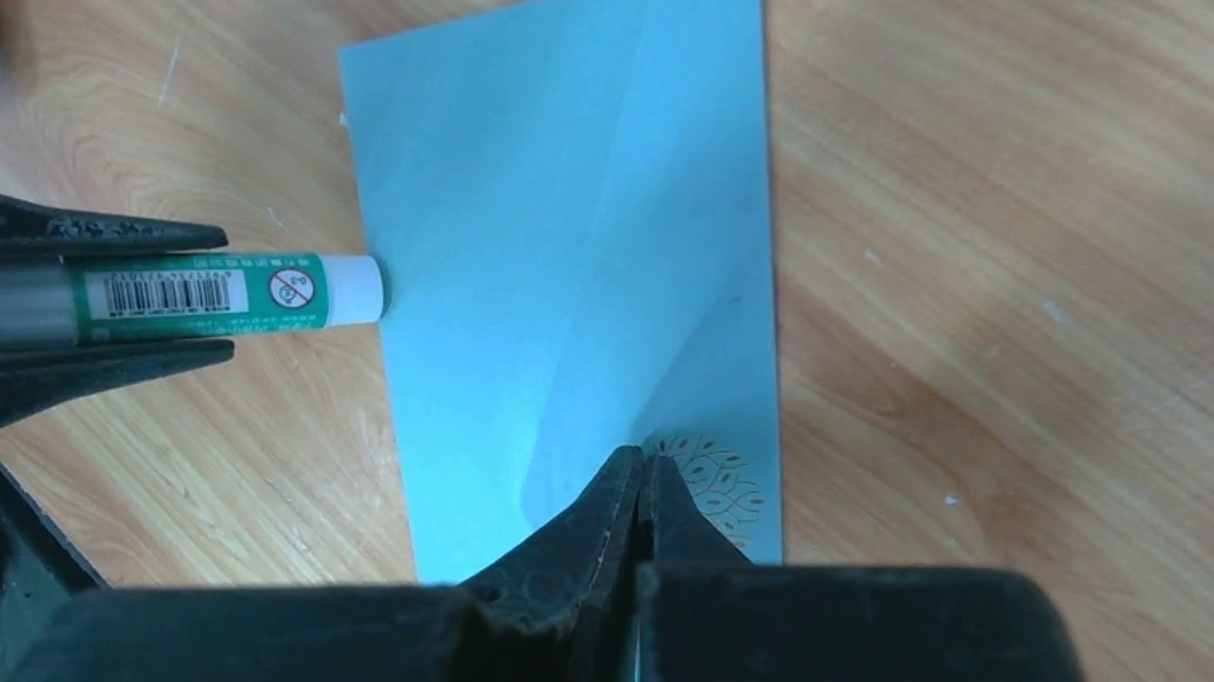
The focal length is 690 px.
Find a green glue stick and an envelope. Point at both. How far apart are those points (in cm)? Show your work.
Green glue stick: at (180, 296), depth ≈ 14.6 cm
Envelope: at (557, 119), depth ≈ 15.1 cm
Gap in the image plane ≈ 8.9 cm
Depth gap = 15.1 - 14.6 = 0.5 cm
Total distance = √(gap in the image plane² + depth gap²) = √(8.9² + 0.5²) = 8.9 cm
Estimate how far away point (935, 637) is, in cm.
3.2
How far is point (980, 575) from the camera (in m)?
0.036
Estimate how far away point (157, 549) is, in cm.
26.3
